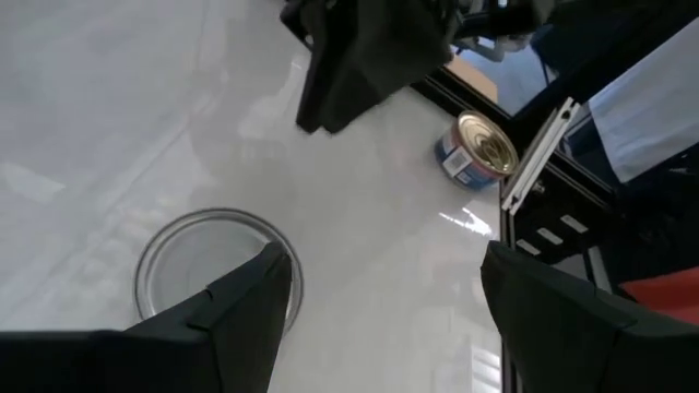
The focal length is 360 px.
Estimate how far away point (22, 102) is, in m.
0.213
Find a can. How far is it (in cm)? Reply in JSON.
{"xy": [474, 151], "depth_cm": 36.1}
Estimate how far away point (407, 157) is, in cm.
37.3
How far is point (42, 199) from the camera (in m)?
0.192
